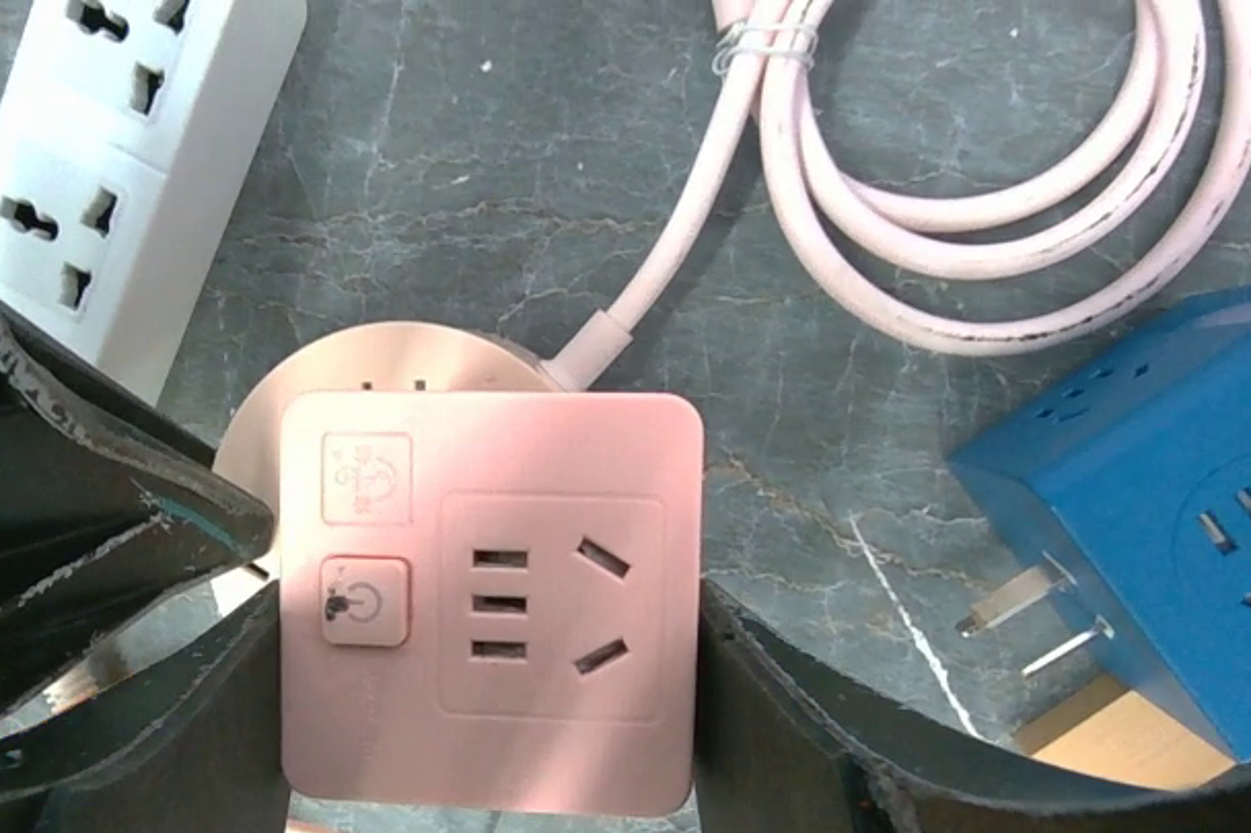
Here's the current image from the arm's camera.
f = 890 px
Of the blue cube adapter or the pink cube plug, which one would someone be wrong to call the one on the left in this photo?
The blue cube adapter.

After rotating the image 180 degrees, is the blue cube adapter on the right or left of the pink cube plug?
Left.

